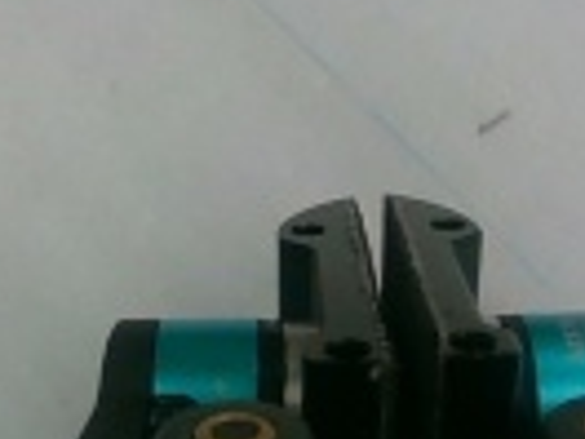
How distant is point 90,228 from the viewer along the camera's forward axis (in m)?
0.131

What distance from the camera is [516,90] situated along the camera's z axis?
0.140 meters

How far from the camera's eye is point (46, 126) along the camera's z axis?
0.139 m

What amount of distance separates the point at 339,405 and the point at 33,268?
0.202 feet

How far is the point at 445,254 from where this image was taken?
9.5 cm

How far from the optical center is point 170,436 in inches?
2.82

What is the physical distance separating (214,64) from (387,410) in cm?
7.5

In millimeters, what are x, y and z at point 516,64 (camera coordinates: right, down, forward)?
(32, -22, 142)

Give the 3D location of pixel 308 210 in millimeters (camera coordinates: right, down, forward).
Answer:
(2, -1, 126)

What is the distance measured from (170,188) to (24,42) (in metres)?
0.035

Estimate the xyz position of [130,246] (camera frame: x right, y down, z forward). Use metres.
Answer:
(-0.022, 0.004, 0.130)

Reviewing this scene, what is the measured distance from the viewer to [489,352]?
80mm

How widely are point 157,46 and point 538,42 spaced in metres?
0.056

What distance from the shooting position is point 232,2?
0.149 meters

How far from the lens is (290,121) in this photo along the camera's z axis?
0.138 m

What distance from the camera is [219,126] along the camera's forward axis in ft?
0.454
